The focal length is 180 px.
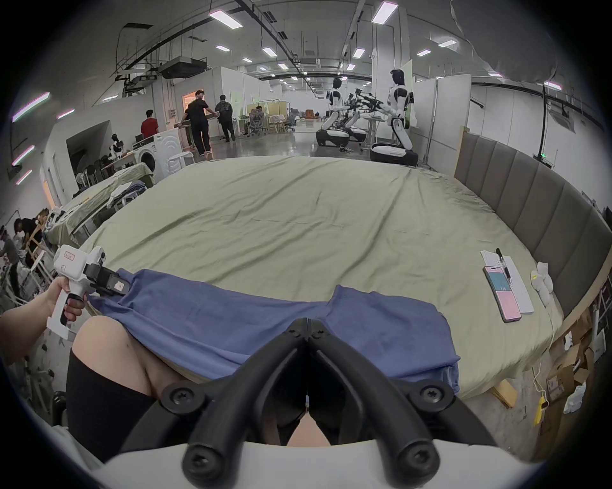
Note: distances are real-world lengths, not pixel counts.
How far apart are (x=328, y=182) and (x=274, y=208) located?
0.277m

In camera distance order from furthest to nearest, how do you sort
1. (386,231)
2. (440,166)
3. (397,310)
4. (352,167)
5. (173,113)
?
1. (173,113)
2. (440,166)
3. (352,167)
4. (386,231)
5. (397,310)

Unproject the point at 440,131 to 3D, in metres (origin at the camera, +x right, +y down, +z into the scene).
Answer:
(2.282, -1.934, 2.118)

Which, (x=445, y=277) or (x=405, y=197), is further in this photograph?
(x=405, y=197)

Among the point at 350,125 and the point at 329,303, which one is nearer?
the point at 329,303

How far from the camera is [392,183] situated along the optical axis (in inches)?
28.16

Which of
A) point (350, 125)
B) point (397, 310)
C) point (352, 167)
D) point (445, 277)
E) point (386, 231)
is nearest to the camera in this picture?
point (397, 310)

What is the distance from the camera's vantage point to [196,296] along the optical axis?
0.277 meters

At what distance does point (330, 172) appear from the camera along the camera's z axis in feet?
2.586

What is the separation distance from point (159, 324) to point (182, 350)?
2.95 inches

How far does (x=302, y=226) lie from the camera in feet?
1.471

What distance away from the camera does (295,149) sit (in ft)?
11.699

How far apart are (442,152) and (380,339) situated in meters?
3.370

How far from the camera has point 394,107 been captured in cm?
184.7

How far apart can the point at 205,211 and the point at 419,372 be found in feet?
2.138

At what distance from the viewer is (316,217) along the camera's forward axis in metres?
0.478

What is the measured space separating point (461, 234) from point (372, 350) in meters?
0.486

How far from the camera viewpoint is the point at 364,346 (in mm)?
210

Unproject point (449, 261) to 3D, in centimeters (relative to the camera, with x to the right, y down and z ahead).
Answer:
(34.6, 4.1, 34.8)

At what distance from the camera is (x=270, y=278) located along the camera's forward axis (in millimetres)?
321

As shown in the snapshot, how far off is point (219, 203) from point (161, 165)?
2.523 metres

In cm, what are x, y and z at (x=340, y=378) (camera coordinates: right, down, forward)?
(1.5, 5.6, 6.1)

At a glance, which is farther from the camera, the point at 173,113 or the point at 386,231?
the point at 173,113
